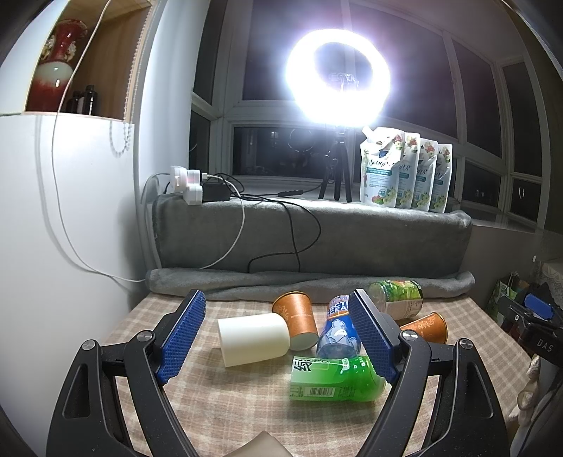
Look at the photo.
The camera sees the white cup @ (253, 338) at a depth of 26.3 cm.
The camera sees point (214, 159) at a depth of 109.3 cm.
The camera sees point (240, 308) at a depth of 41.3 cm.
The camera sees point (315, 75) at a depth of 43.2 cm.
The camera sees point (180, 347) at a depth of 7.9 cm.
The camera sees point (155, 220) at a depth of 43.7 cm.
